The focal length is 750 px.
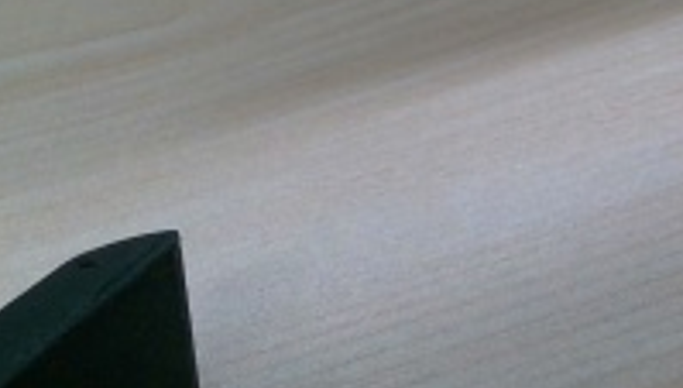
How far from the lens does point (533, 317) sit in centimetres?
14.7

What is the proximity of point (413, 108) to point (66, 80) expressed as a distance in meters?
0.085

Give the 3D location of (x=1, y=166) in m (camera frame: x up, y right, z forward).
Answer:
(0.006, -0.075, 0.185)

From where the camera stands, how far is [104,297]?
8.2 centimetres

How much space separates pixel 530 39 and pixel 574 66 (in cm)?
1.4

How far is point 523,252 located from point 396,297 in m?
0.028

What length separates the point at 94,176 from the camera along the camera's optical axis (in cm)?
18.0

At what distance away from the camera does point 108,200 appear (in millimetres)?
176

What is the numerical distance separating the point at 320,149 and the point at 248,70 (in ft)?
0.101

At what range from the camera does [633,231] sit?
153 mm

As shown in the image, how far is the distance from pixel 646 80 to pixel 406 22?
0.063m

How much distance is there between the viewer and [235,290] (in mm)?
160

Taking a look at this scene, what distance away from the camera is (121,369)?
0.275 ft

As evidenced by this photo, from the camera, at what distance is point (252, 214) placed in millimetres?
169

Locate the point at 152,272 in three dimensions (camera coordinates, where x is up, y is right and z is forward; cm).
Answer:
(-0.9, -2.1, 8.9)

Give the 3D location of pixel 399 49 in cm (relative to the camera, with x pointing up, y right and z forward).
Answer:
(3.6, 1.5, 18.8)

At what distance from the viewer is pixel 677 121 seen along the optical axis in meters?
0.166
